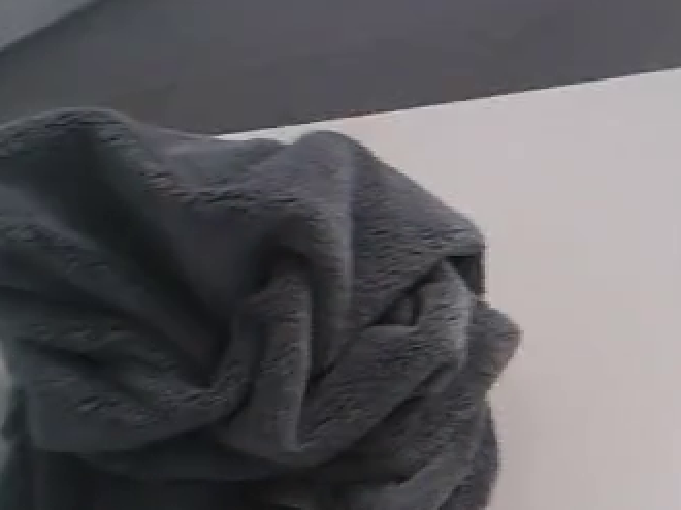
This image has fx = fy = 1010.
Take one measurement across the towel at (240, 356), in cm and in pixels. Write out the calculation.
Actual size ≈ 20.5 cm
Edge pixels: (5, 465), (481, 246)
Size in the image = sqrt((481 - 5)^2 + (465 - 246)^2) = 524 px
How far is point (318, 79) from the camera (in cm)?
111.9
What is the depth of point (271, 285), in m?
0.34
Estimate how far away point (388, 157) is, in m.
0.61
